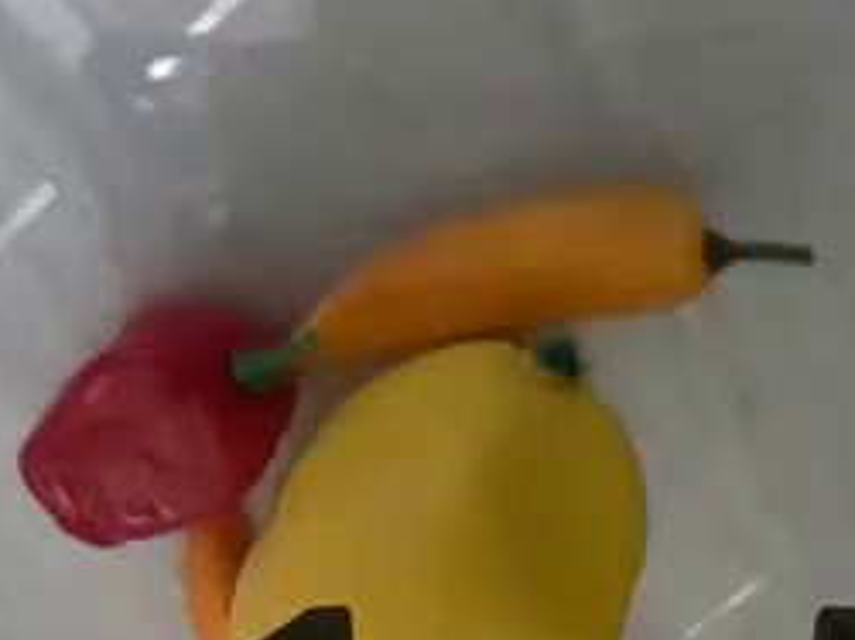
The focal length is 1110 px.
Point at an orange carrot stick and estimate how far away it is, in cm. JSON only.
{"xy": [518, 261], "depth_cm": 14.2}
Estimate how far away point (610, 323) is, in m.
0.158
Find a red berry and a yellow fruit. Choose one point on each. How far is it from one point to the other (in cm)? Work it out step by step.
Red berry: at (148, 419), depth ≈ 13.7 cm
Yellow fruit: at (429, 573), depth ≈ 12.6 cm
Offset in the image plane ≈ 4.0 cm
Depth offset = 13.7 - 12.6 = 1.1 cm
Straight-line distance = √(offset in the image plane² + depth offset²) = √(4.0² + 1.1²) = 4.1 cm
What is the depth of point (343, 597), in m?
0.128
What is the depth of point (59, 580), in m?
0.170
